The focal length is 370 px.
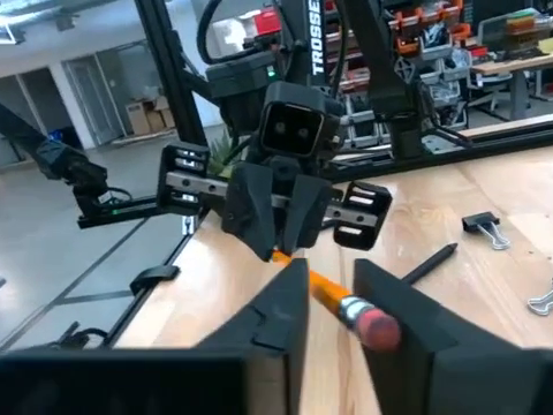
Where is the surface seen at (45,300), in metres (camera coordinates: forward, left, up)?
(2.415, 1.463, -0.589)

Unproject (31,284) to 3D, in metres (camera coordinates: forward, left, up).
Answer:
(2.687, 1.723, -0.541)

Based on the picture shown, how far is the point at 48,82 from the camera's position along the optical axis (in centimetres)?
507.6

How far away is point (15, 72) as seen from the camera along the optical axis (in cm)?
495.5

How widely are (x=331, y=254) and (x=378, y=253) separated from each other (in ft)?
0.178

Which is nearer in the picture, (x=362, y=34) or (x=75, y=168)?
(x=362, y=34)

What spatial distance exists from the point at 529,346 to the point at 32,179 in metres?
6.560

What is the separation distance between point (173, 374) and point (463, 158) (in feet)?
2.136

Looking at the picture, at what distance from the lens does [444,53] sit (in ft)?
6.303

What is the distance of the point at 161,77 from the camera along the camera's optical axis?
0.606 metres

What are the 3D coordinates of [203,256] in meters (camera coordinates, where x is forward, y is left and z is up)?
(0.505, 0.097, -0.066)

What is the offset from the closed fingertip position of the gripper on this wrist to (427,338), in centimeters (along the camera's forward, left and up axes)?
(-4.8, -0.9, -0.2)

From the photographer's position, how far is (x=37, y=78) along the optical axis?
503.8 centimetres

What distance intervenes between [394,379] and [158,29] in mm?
629

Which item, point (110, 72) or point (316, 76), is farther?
point (110, 72)

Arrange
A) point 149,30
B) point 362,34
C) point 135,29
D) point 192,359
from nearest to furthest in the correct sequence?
point 192,359
point 362,34
point 149,30
point 135,29

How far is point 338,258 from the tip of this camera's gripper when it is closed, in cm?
31.7

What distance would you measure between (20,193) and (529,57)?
6.075 metres

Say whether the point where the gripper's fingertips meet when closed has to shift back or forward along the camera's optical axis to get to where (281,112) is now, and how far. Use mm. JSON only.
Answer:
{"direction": "forward", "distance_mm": 173}

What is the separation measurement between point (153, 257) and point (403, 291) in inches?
106.13

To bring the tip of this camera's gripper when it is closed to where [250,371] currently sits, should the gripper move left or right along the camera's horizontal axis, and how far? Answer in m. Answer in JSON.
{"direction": "left", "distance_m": 0.018}

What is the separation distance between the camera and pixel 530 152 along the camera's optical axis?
56.4 centimetres

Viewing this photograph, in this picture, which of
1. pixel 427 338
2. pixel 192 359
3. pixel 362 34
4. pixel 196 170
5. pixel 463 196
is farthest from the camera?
pixel 362 34

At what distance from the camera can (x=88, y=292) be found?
238.3cm

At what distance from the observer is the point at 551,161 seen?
1.691 feet

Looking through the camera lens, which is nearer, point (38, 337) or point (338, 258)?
point (338, 258)

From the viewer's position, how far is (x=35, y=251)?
3.278 metres
